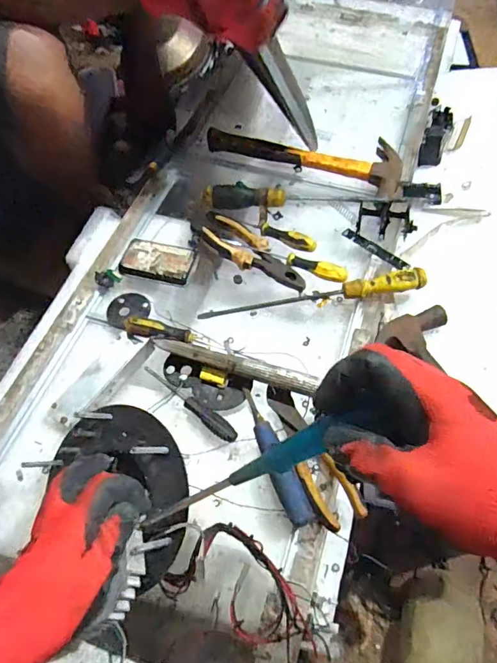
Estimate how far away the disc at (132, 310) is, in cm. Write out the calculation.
Edges: (106, 310), (151, 310)
Actual size across the line of sight ≈ 5.9 cm
Size in pixels = 151 - 106 = 45 px
Focal length ≈ 460 px
Distance = focal length · actual size / size in pixels = 460 · 5.9 / 45 = 60.3 cm
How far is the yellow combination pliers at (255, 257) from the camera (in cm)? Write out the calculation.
Edges: (195, 233), (305, 285)
Actual size across the line of sight ≈ 16.8 cm
Size in pixels = √((305 - 195)² + (285 - 233)²) = 122 px
Distance = focal length · actual size / size in pixels = 460 · 16.8 / 122 = 63.3 cm
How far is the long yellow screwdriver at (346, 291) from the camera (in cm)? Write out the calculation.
Edges: (199, 314), (427, 277)
Actual size across the line of sight ≈ 29.6 cm
Size in pixels = √((427 - 199)² + (314 - 277)²) = 231 px
Distance = focal length · actual size / size in pixels = 460 · 29.6 / 231 = 58.9 cm
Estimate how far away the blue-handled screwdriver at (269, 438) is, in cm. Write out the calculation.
Edges: (245, 392), (306, 525)
Actual size across the line of sight ≈ 15.6 cm
Size in pixels = √((306 - 245)² + (525 - 392)²) = 146 px
Distance = focal length · actual size / size in pixels = 460 · 15.6 / 146 = 49.2 cm
